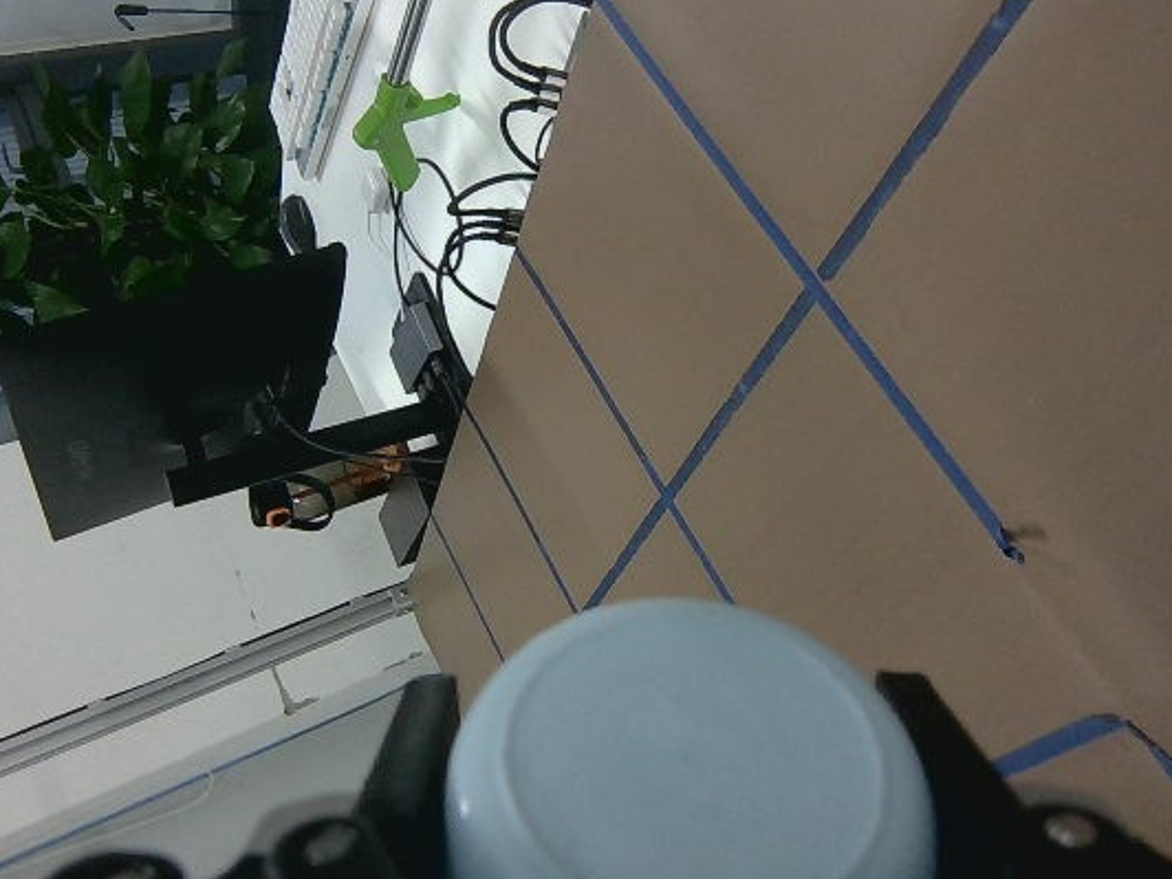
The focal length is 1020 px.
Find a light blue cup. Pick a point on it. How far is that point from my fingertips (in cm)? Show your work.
Where the fingertips would meet: at (663, 723), depth ≈ 16.0 cm
Light blue cup: at (664, 741), depth ≈ 12.3 cm
Ahead = object depth − fingertip depth = 12.3 − 16.0 = -3.7 cm
Right of the fingertips ≈ -0.3 cm
Down from the fingertips ≈ -1.1 cm
Total distance = √(ahead² + right² + down²) = √((-3.7)² + (-0.3)² + (-1.1)²) = 3.9 cm
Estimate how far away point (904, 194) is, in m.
0.47
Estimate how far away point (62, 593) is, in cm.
221.6
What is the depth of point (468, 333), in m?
1.13
